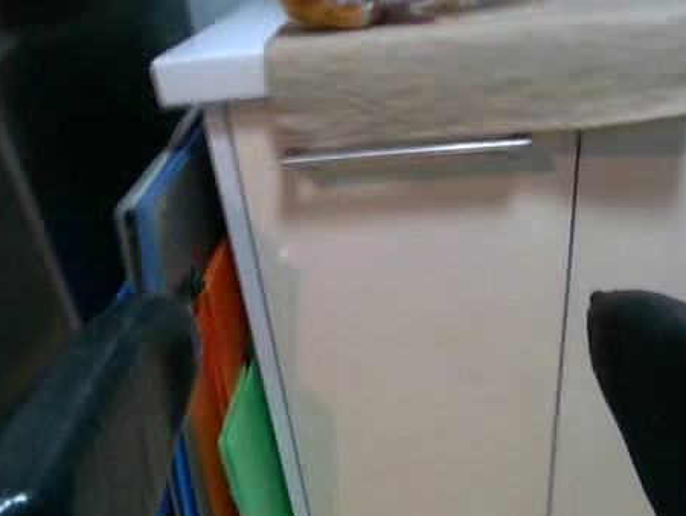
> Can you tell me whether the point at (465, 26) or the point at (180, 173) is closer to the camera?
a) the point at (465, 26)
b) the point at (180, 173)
a)
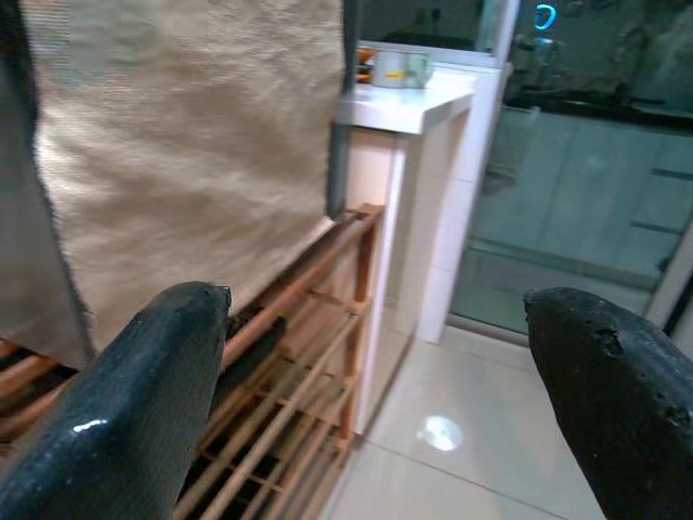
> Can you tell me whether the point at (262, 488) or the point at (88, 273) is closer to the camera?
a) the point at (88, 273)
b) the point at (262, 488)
a)
